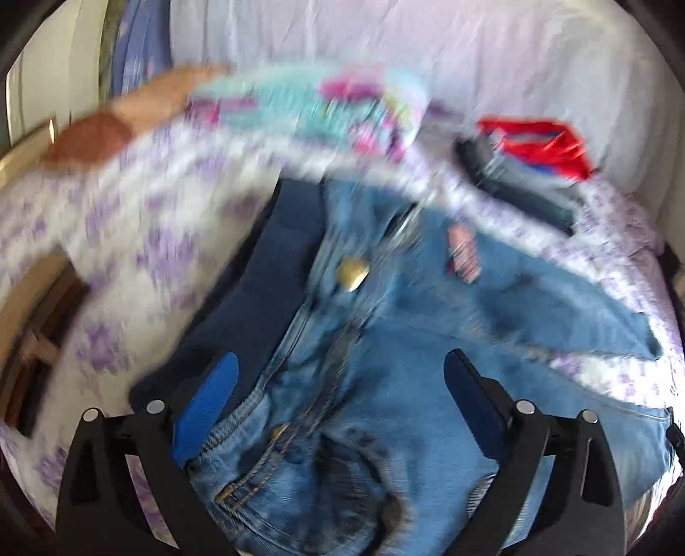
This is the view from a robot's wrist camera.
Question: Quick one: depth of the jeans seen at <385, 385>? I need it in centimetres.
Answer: 12.7 centimetres.

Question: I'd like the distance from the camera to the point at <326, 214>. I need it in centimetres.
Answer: 17.5 centimetres.

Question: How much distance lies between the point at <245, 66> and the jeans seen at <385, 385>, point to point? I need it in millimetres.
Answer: 938 millimetres.

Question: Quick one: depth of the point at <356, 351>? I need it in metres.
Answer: 0.133 metres.

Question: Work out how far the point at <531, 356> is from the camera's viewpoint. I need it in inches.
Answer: 6.6 inches.

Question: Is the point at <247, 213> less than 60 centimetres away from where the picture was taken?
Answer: Yes.

